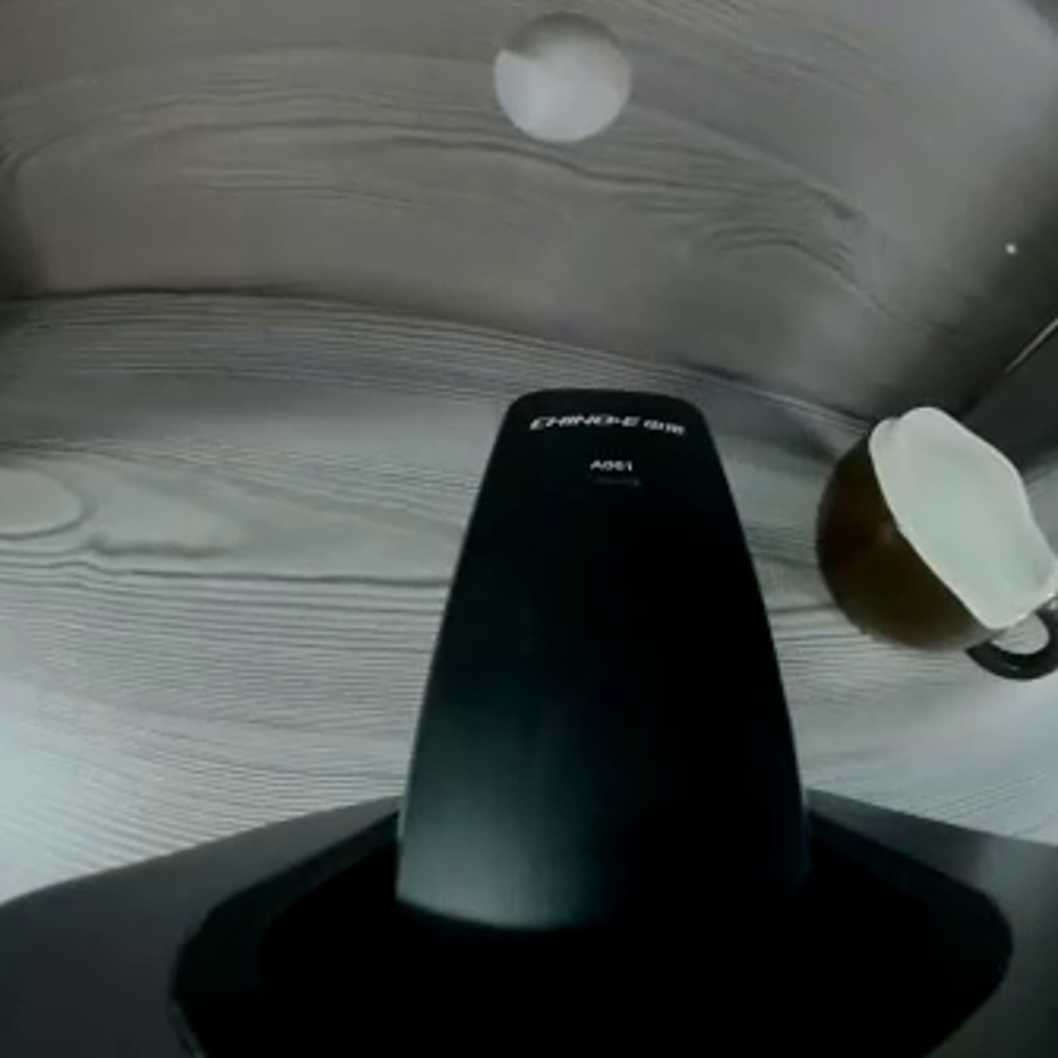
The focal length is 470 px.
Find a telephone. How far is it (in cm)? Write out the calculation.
Location: (601, 664)
Edges: (431, 666), (778, 666)
Size in pixels = 778 - 431 = 347 px
Actual size ≈ 7.8 cm
Depth = focal length * actual size / size in pixels = 470 * 7.8 / 347 = 10.6 cm
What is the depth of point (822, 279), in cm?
20.0
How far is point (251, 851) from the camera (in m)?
0.074
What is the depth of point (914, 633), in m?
0.170
